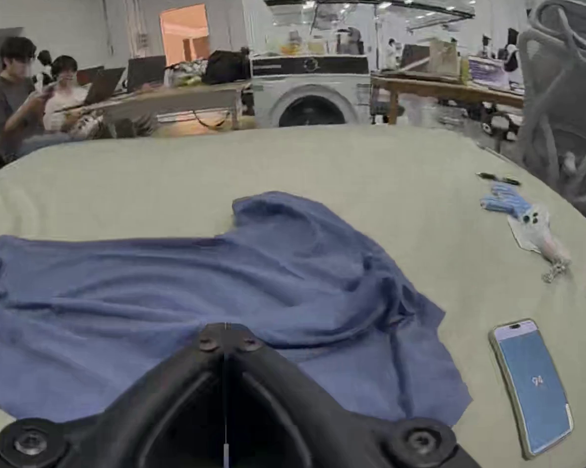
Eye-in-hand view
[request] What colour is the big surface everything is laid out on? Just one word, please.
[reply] Beige
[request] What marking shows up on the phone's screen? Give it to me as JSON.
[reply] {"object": "phone screen", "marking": "the number 94"}
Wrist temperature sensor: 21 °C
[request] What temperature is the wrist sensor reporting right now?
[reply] The wrist sensor is reporting 21 °C.
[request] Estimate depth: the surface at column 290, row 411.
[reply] 71 mm.
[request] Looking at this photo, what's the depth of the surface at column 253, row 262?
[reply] I'd estimate 354 mm.
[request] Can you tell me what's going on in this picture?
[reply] A black gripper hovers over a crumpled piece of fabric on a large pale surface, with a phone and a few small items to the right and people and a front-loading machine in the background.
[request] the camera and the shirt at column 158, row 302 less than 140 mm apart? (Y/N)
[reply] N.
